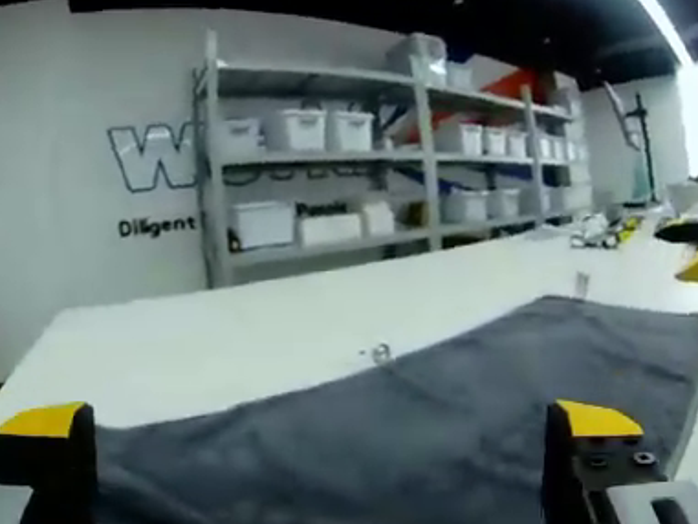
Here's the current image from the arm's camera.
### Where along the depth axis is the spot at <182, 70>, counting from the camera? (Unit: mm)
2340 mm

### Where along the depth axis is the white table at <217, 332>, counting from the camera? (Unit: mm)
614 mm

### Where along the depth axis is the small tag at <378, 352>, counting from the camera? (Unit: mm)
483 mm

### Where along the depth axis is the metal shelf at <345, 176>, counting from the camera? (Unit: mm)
3101 mm

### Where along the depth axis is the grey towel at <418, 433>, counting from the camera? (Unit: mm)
291 mm

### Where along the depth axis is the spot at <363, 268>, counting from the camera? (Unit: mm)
1144 mm

